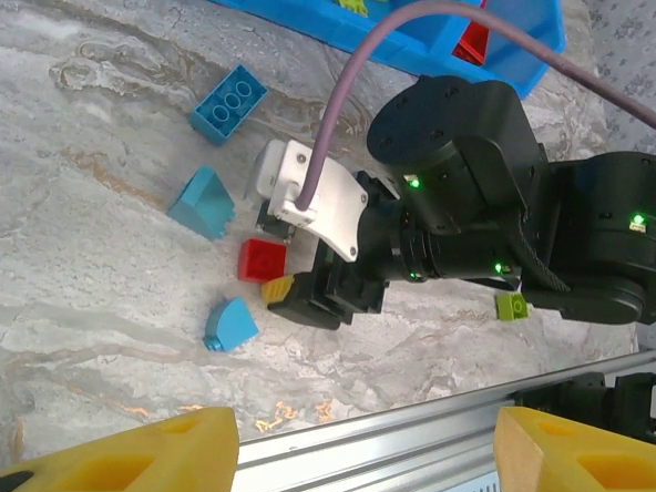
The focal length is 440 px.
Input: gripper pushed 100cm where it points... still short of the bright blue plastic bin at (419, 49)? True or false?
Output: False.
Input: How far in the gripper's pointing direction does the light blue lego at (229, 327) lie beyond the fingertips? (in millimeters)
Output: 196
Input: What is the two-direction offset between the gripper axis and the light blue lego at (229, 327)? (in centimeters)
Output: 9.8 left, then 10.4 down
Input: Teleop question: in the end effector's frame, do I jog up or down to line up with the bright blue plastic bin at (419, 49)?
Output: up
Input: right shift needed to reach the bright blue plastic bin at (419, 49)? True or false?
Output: True.
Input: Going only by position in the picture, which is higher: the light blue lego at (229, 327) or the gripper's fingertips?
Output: The light blue lego at (229, 327).
